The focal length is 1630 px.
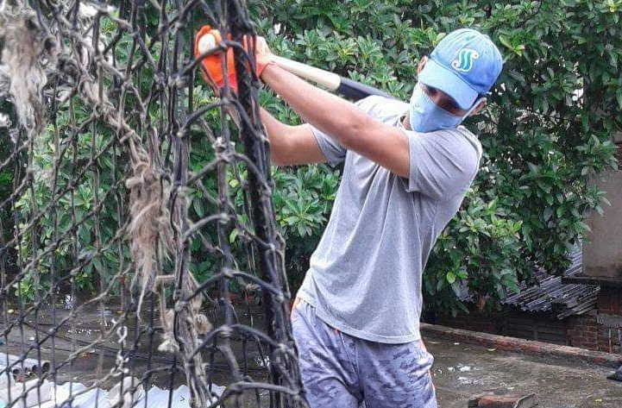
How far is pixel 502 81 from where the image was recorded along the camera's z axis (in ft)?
38.4

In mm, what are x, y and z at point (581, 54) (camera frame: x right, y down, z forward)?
(1985, -1097, 11977)

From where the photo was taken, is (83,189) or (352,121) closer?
(352,121)

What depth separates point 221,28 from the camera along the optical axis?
3031 mm

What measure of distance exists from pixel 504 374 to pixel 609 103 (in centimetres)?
290

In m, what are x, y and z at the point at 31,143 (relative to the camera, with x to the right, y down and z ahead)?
(-0.80, -0.17, 4.69)

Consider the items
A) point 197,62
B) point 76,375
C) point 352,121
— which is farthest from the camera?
point 76,375

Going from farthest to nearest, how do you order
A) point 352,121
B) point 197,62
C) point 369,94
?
point 369,94 → point 352,121 → point 197,62

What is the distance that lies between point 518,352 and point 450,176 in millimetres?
7695

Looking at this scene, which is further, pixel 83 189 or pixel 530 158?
pixel 530 158

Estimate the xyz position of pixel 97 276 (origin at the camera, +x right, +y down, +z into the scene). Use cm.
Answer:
(-141, 48, 1080)

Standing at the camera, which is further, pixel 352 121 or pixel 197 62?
pixel 352 121

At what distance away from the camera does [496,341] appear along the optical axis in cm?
1227

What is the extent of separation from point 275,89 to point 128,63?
46cm

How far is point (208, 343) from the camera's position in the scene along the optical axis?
3.08 metres

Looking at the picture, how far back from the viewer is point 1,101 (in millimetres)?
8852

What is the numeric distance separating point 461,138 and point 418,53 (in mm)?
6369

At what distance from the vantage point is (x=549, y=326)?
17.1 m

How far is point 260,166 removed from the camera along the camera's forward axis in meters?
3.10

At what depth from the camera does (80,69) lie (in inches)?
154

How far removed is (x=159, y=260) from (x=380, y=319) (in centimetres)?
97

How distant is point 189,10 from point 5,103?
6.82 metres

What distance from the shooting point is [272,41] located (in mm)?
9859
